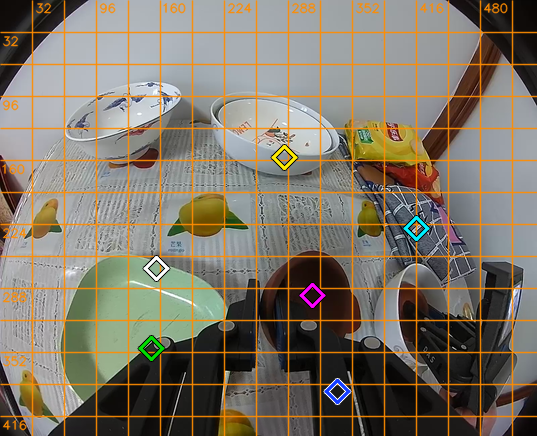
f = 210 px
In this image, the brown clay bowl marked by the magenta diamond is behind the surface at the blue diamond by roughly 9.3 cm.
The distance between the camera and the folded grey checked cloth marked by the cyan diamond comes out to 24.3 cm.
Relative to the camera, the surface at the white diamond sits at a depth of 15.4 cm.
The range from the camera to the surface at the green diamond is 6.0 cm.
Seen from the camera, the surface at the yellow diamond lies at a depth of 23.0 cm.
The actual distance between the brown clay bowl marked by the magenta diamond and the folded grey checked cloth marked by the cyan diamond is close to 22.2 cm.
